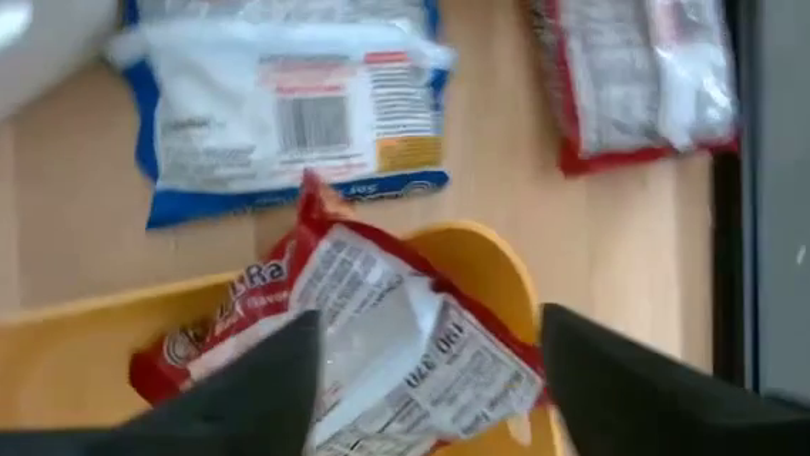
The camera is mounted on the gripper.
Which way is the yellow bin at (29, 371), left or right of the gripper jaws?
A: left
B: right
A
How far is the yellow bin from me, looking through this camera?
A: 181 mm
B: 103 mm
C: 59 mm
A
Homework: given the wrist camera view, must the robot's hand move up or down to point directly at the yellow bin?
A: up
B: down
B
